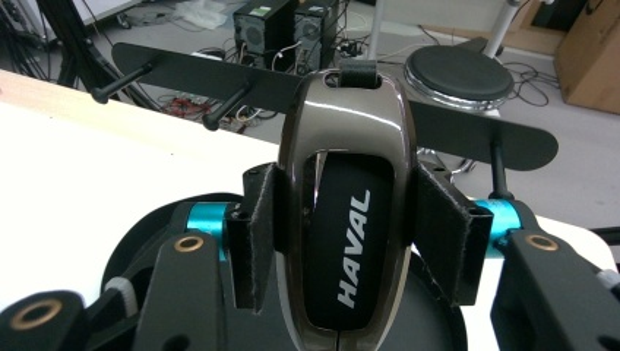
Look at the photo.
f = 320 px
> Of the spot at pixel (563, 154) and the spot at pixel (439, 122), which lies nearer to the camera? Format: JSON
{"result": "spot at pixel (439, 122)"}
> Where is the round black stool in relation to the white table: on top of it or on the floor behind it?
On the floor behind it
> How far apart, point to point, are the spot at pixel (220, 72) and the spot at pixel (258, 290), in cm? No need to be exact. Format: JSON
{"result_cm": 14}
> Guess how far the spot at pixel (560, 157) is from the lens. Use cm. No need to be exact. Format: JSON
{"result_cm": 153}
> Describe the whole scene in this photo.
A gripper with black jaws and teal parts holds a glossy brown and black object labelled HAVAL above a white table. A long black bar with pegs stretches across the view behind it. In the background, the floor has black boxy equipment, tangled cables, a round black stool and a cardboard box.
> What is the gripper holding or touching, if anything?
The gripper is holding a glossy brown and black object with lettering on it between its two jaws.
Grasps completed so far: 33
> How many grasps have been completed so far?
33 grasps have been completed so far.
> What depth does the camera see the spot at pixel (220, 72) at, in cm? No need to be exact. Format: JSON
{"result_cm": 18}
